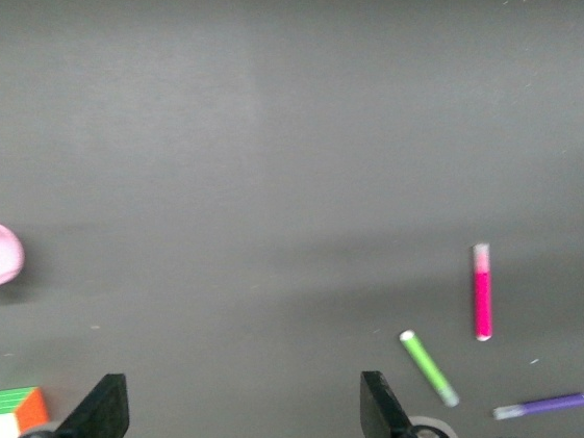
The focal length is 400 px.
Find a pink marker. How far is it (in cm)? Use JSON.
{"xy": [481, 250], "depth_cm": 51.1}
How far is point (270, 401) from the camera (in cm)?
55.0
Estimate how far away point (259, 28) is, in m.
0.453
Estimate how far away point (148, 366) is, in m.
0.534
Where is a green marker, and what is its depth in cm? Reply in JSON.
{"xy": [409, 340], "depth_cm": 52.5}
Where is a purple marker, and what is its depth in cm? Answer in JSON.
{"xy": [578, 398], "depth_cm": 56.1}
